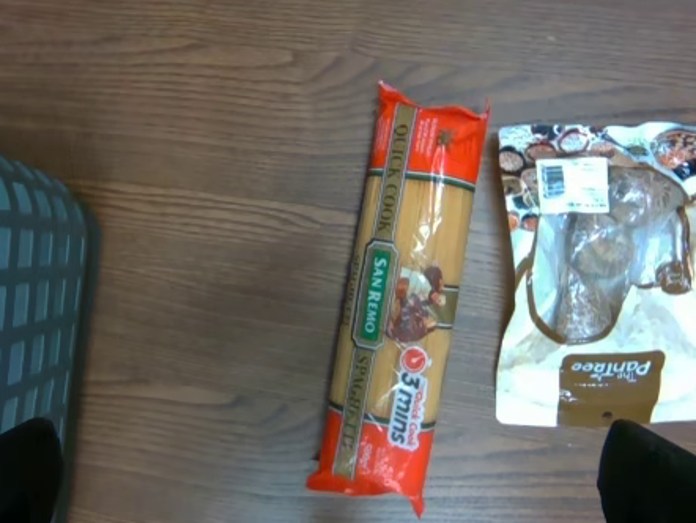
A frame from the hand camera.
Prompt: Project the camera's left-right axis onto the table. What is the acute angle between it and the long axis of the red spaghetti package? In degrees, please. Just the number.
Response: 80

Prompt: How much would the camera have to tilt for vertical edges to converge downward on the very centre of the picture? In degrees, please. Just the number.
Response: 3

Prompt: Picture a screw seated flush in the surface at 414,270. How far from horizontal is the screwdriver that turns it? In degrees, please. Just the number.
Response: 85

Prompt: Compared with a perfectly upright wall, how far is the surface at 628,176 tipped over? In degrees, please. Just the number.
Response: 90

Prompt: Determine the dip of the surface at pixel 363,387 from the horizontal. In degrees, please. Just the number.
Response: 21

